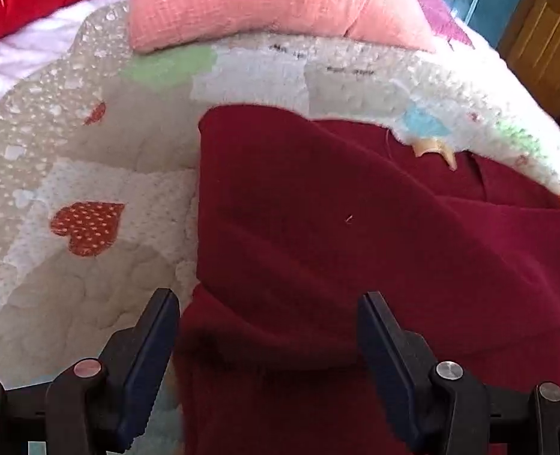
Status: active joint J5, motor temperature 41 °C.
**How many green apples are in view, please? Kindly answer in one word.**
Zero

**what depth is the patterned quilt at (42, 189) at
Reply in plain English.**
Around 0.195 meters.

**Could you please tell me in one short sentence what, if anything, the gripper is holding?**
The gripper does not appear to be holding anything, though its dark fingers are in front of the cloth.

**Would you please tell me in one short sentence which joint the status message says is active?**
The active joint is J5.

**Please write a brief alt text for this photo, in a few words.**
Dark red garment on a patterned quilt

